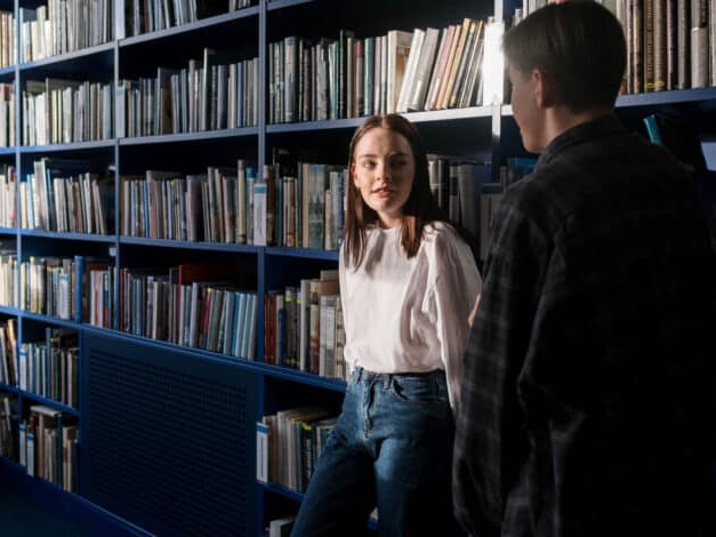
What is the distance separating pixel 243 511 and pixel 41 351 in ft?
5.12

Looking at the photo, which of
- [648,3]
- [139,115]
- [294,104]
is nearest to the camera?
[648,3]

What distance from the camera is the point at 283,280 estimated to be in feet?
8.72

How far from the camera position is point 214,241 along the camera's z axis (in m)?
2.81

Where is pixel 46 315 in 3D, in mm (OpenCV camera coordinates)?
(-1458, 222, 3677)

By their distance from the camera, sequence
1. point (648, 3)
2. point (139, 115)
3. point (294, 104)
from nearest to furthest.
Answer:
point (648, 3) → point (294, 104) → point (139, 115)

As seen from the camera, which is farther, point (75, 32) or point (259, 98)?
point (75, 32)

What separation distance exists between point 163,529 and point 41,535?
2.35 ft

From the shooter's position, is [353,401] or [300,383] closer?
[353,401]

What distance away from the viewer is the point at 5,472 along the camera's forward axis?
4087 mm

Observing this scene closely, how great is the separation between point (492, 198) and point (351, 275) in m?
0.40

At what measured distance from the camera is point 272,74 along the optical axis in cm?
257

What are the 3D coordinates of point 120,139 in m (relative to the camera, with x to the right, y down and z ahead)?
(-0.97, -0.53, 3.21)

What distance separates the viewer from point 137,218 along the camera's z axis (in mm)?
3145

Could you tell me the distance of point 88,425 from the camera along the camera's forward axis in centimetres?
346

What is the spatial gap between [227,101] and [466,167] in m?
1.11

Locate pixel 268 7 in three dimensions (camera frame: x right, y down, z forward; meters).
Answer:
(-0.29, -0.84, 2.52)

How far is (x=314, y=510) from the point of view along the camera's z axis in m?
1.79

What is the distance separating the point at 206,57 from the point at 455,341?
1610 mm

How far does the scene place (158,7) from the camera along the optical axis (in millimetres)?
2999

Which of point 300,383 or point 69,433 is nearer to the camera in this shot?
point 300,383

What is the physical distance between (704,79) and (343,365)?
1.25 metres

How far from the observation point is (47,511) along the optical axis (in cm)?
374
